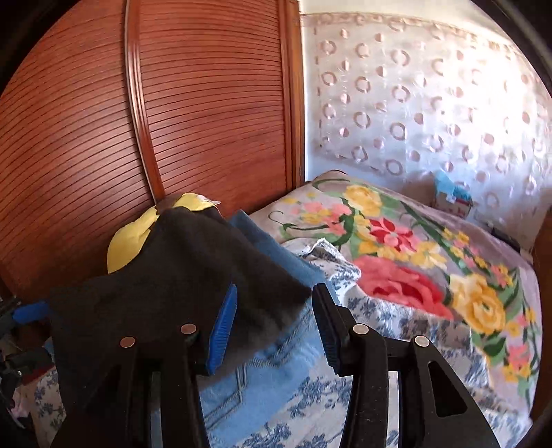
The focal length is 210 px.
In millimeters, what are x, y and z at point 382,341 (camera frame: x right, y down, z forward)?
(39, 39, 65)

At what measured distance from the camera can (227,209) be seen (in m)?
0.95

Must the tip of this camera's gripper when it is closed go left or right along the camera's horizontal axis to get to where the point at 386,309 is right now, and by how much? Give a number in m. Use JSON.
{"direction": "right", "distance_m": 0.226}

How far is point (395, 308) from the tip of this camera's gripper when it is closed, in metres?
0.37

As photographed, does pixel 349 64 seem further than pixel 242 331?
Yes

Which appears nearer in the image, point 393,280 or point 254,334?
point 254,334

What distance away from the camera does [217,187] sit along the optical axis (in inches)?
34.13

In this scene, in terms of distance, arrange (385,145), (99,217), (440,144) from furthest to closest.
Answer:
(385,145), (440,144), (99,217)

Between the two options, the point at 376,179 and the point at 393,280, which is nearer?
the point at 393,280

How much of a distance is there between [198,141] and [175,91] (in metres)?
0.22

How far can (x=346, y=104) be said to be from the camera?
152.1cm

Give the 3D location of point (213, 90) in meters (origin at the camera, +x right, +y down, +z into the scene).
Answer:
(-0.230, -0.544, 0.649)

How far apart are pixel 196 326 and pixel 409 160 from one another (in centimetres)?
182.5

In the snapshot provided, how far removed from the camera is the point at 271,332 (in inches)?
4.51

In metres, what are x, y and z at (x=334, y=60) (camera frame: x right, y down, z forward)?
(0.509, -1.494, 1.332)

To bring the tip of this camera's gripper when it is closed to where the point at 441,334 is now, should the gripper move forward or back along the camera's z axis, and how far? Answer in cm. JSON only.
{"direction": "forward", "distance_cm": 18.2}

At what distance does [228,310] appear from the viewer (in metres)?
0.10

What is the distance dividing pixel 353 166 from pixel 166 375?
2.00 meters

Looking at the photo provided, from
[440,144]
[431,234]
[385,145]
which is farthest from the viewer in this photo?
[385,145]

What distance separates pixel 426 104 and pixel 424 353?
5.800 ft

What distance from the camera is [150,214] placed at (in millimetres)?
571

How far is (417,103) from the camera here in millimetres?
1102

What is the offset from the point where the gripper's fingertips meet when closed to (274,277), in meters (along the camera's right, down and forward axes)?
(-0.002, -0.010, 0.008)

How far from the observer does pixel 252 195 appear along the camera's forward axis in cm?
104.1

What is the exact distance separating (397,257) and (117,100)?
1076mm

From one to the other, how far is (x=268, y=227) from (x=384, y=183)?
1353mm

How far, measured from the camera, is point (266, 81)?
792 millimetres
